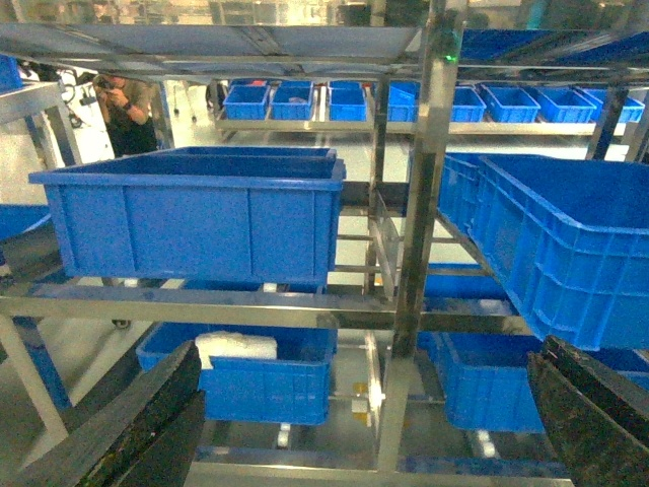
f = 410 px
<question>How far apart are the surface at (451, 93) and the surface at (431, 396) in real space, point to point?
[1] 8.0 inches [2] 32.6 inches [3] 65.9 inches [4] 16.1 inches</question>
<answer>[2] 32.6 inches</answer>
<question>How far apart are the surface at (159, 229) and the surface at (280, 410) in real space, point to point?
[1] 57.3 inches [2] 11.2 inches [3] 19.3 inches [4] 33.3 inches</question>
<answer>[3] 19.3 inches</answer>
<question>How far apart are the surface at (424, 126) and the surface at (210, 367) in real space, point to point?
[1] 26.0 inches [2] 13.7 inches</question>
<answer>[1] 26.0 inches</answer>
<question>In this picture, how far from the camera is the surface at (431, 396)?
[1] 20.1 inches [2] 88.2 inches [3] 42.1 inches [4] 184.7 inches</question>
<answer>[3] 42.1 inches</answer>
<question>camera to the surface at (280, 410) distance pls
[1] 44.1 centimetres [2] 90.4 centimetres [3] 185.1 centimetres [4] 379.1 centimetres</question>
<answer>[2] 90.4 centimetres</answer>
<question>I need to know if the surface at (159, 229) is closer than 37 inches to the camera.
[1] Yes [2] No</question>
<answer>[1] Yes</answer>
